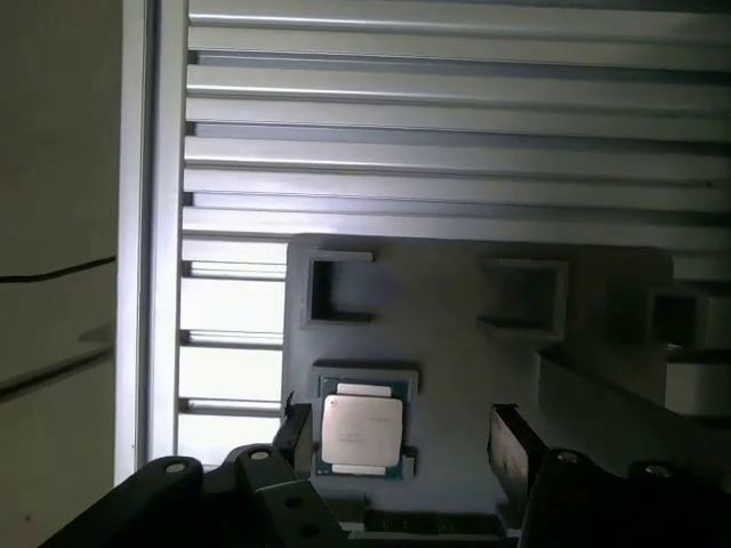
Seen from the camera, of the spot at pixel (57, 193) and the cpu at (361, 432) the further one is the spot at pixel (57, 193).
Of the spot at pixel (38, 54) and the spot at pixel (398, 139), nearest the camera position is the spot at pixel (398, 139).
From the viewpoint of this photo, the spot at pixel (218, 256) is 0.257 m away.
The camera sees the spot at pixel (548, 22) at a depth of 0.252 m.
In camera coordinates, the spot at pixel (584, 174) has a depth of 0.255 m.
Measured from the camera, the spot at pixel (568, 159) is 0.255 m away.
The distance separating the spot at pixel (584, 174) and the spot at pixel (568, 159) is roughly 0.012 m.
